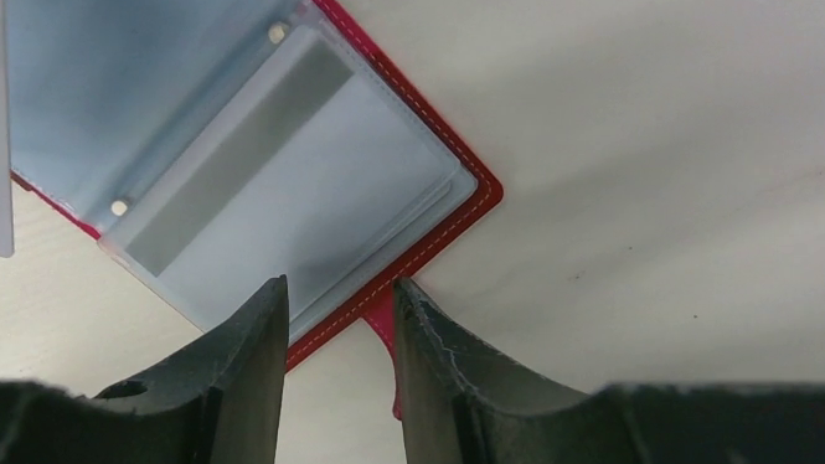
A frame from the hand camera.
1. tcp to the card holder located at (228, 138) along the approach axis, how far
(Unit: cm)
That'd be 3.2 centimetres.
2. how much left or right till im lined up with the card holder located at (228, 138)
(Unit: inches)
Around 1.2 inches left.
